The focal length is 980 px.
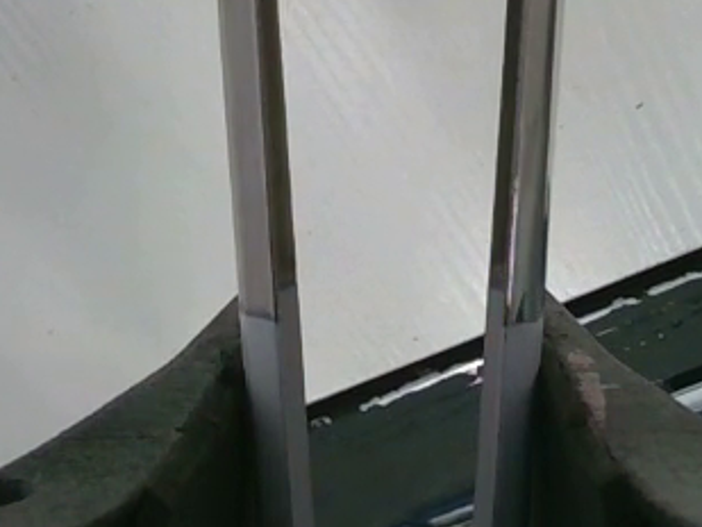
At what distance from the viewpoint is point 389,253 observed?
0.28m

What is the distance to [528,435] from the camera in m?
0.11

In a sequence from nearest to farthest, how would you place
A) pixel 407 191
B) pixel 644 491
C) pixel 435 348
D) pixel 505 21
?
pixel 644 491
pixel 505 21
pixel 407 191
pixel 435 348

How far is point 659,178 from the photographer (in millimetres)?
269

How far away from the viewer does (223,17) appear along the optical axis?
230mm

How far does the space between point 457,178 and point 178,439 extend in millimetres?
190

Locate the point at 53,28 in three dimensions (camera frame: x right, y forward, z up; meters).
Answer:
(-0.072, 0.239, 0.057)

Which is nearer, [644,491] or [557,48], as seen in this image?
[644,491]

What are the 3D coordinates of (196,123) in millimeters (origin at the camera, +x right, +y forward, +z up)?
(-40, 256, 37)

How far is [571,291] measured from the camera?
0.971 ft

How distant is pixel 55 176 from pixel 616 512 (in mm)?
225

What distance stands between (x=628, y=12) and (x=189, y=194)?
0.412ft

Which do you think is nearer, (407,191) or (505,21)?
(505,21)

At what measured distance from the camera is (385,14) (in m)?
0.24

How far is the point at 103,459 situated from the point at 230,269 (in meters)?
0.20

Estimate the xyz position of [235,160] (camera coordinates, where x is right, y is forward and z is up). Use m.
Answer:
(-0.030, 0.257, 0.027)

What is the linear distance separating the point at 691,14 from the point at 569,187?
0.06 m

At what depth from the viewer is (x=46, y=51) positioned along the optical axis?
242 millimetres

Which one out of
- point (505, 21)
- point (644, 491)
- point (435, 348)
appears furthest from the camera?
point (435, 348)

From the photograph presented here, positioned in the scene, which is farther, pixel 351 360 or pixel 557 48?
pixel 351 360

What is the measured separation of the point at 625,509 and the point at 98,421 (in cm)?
5.0

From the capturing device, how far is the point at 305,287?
0.961 ft

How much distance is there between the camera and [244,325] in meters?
0.12
